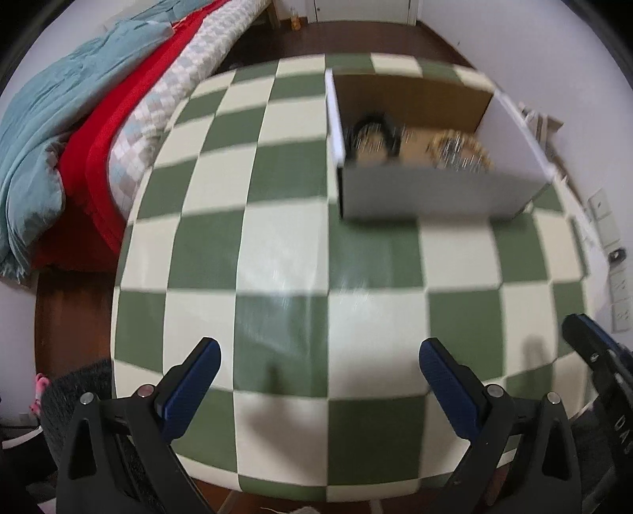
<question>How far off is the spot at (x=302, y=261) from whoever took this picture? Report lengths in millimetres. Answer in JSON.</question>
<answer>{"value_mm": 189}</answer>
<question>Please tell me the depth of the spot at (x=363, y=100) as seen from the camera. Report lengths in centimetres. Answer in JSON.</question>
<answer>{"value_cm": 19.1}</answer>
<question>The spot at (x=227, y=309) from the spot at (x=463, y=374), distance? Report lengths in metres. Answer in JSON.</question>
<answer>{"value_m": 0.169}</answer>
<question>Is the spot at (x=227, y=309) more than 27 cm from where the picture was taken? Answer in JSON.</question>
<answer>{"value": false}</answer>
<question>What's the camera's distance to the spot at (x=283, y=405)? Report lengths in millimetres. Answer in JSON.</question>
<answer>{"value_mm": 159}</answer>
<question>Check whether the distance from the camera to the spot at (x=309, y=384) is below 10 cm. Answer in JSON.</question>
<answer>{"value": false}</answer>
